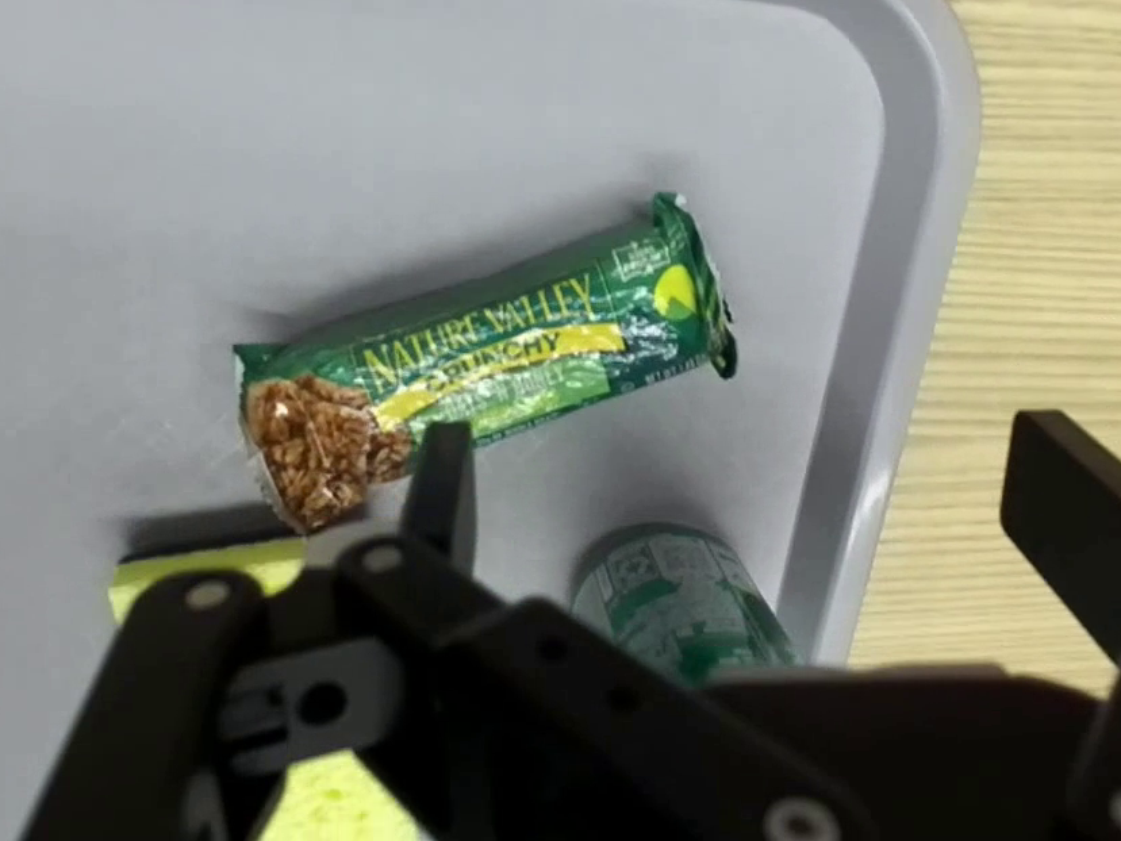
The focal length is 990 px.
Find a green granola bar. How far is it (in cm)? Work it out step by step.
Location: (506, 342)
Edge pixels: (252, 447), (718, 280)
Span in the image = √((718 - 252)² + (447 - 280)²) = 495 px
Real span ≈ 12.7 cm
Distance from the camera = focal length · real span / span in the image = 990 · 12.7 / 495 = 25.4 cm
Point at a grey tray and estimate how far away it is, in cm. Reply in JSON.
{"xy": [20, 207], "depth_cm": 24.6}
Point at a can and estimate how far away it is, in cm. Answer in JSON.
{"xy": [682, 599], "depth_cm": 25.8}
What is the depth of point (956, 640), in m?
0.337
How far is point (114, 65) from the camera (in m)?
0.237
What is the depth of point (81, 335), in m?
0.259
